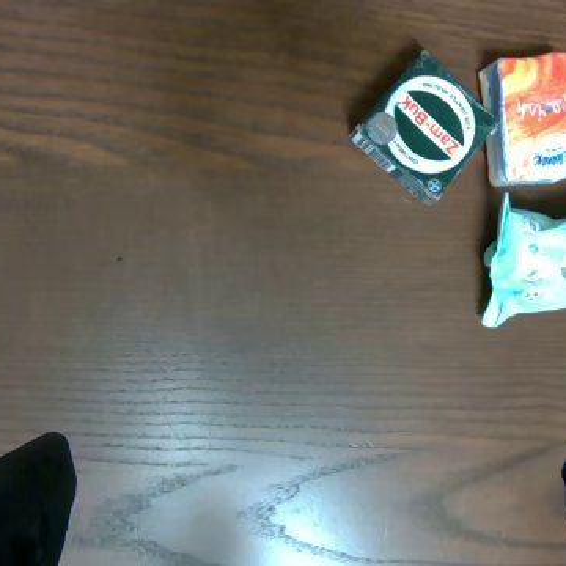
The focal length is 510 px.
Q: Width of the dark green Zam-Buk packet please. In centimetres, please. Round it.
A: Around 6 cm, I'd say.
